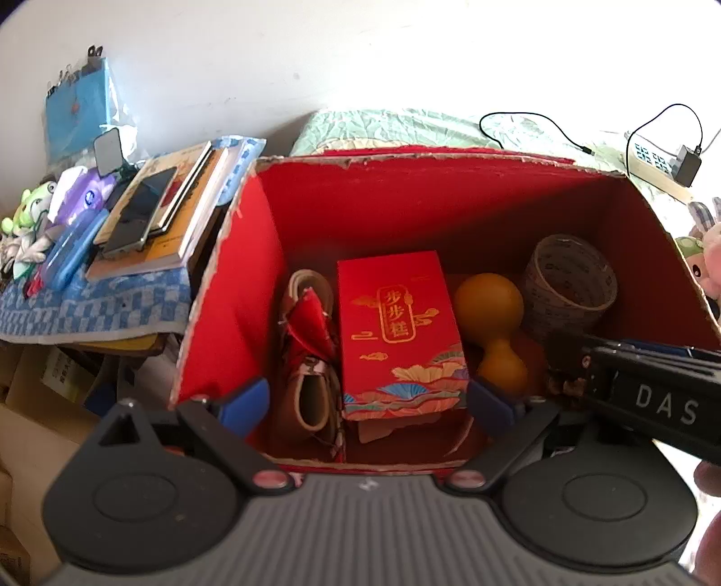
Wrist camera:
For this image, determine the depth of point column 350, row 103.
55.6 cm.
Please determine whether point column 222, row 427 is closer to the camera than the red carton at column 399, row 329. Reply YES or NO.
YES.
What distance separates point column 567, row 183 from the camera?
22.1 cm.
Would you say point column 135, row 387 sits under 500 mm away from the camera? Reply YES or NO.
NO.
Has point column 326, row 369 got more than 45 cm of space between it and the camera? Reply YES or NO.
NO.
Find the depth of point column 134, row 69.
43.2 cm.
